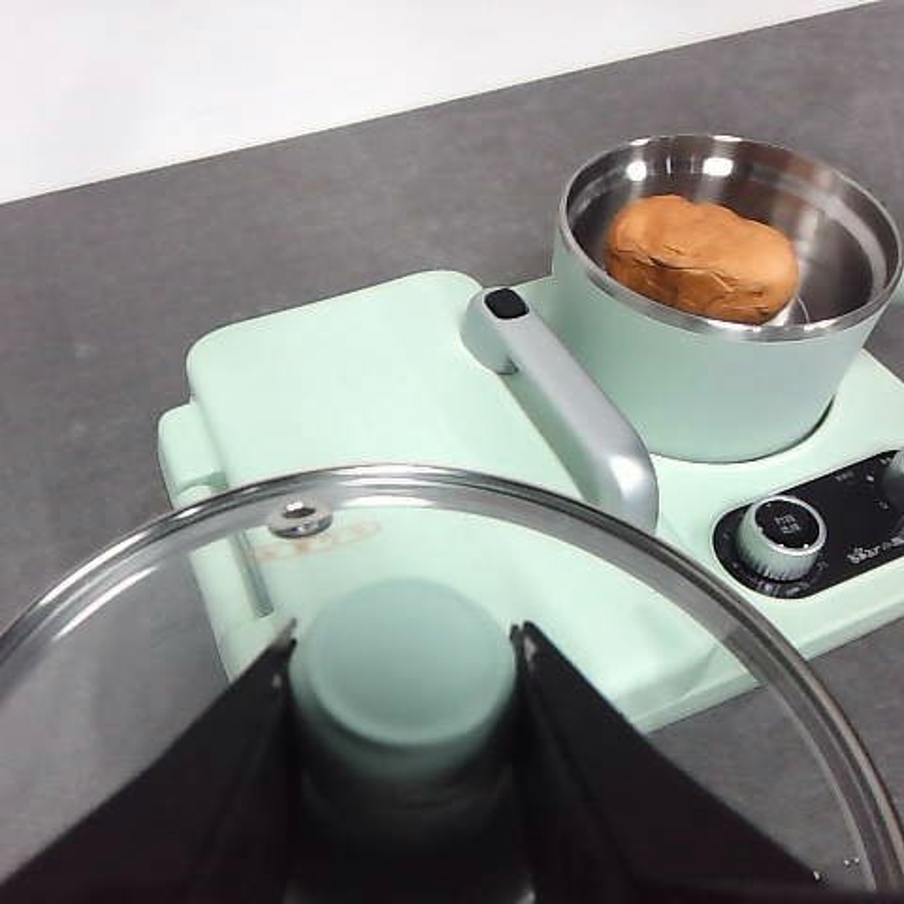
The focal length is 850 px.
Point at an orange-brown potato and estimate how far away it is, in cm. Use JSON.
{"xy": [701, 260], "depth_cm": 40.5}
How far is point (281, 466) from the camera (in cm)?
38.3
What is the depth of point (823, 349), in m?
0.371
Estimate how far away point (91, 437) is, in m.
0.514
